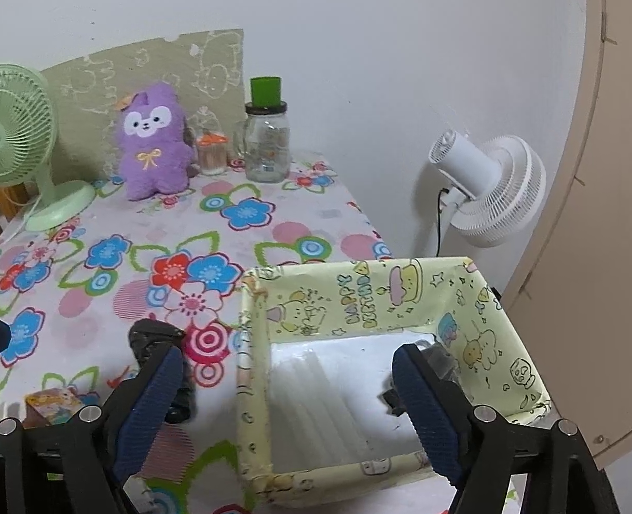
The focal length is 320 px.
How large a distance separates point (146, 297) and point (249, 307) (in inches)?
7.81

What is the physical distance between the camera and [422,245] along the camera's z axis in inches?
38.91

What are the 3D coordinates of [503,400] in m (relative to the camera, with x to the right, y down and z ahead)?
(0.145, 0.107, 0.195)

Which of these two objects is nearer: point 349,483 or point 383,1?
point 349,483

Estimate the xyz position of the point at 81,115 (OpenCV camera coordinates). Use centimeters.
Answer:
(-48.3, -30.5, 48.7)

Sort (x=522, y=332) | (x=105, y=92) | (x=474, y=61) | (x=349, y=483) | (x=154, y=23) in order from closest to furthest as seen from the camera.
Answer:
(x=349, y=483) < (x=154, y=23) < (x=105, y=92) < (x=474, y=61) < (x=522, y=332)

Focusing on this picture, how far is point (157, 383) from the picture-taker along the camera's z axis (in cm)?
8.3

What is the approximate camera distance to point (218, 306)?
334mm

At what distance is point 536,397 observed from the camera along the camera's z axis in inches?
6.47

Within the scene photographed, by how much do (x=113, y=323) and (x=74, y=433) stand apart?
0.968 ft

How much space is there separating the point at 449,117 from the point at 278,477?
84.1 centimetres

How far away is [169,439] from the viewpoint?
21.4cm

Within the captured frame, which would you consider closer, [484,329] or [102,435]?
[102,435]

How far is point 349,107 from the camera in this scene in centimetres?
65.7

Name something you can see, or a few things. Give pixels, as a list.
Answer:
- yellow box (258, 375)

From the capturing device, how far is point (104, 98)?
0.488 metres

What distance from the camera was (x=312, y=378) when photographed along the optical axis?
0.871 feet

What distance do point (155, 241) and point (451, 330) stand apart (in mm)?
393
